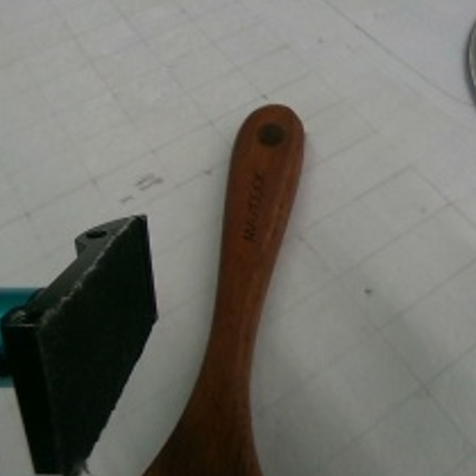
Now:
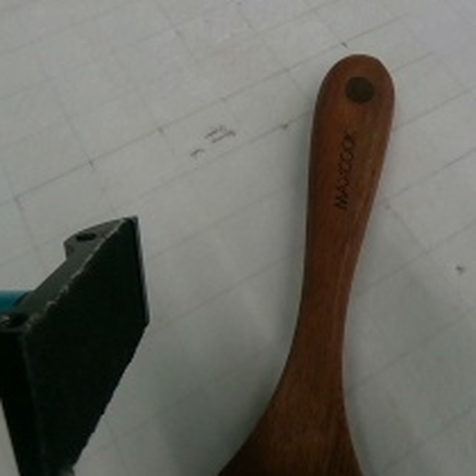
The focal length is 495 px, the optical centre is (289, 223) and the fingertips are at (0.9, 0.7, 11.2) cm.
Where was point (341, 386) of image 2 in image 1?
[247, 404]
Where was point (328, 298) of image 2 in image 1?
[235, 322]
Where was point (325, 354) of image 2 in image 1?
[230, 374]
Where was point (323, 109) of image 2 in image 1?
[237, 153]
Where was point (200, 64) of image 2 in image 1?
[133, 121]
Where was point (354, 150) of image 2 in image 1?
[263, 188]
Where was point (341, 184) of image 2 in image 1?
[250, 219]
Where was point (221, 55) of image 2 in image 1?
[152, 113]
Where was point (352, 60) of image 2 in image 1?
[266, 109]
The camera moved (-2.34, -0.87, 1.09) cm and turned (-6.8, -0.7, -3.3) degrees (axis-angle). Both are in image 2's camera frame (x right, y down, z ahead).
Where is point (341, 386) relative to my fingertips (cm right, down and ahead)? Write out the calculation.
Match in image 1: (247, 404)
Lens distortion: small
With the camera's turn undone = (247, 404) rotated by (6.8, 0.7, 3.3) degrees = (246, 337)
Disparity in x = 246 - 341 = -95 px
Pixels from centre = 246 - 289 = -43 px
Depth = (focal length × move right - pixels from centre × move ahead) / disparity = (495 × (-2.34) - (-43) × 1.09) / (-95) = (-1158.3 - (-46.87)) / (-95) = -1111.43 / (-95) = 11.7 cm
Right of the camera = (x - centre x) × depth / focal length = (341 - 289) × 11.7 / 495 = 1.2 cm
Down from the camera = (y - centre y) × depth / focal length = (386 - 223) × 11.7 / 495 = 3.9 cm
From the fingertips = (right, down, depth) - fingertips = (1.2, 3.9, 11.7) - (0.9, 0.7, 11.2) = (0.3, 3.2, 0.5) cm
Between the fingers? no
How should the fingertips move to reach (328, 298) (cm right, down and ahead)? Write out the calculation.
Match in image 1: (235, 322)
Lens distortion: small
With the camera's turn undone = (235, 322) rotated by (6.8, 0.7, 3.3) degrees = (238, 259)
Disparity in x = 238 - 328 = -90 px
Pixels from centre = 238 - 289 = -51 px
Depth = (focal length × move right - pixels from centre × move ahead) / disparity = (495 × (-2.34) - (-51) × 1.09) / (-90) = (-1158.3 - (-55.59)) / (-90) = -1102.71 / (-90) = 12.3 cm
Right of the camera = (x - centre x) × depth / focal length = (328 - 289) × 12.3 / 495 = 1.0 cm
Down from the camera = (y - centre y) × depth / focal length = (298 - 223) × 12.3 / 495 = 1.9 cm
From the fingertips = (right, down, depth) - fingertips = (1.0, 1.9, 12.3) - (0.9, 0.7, 11.2) = (0.1, 1.2, 1.1) cm
Between the fingers? maybe
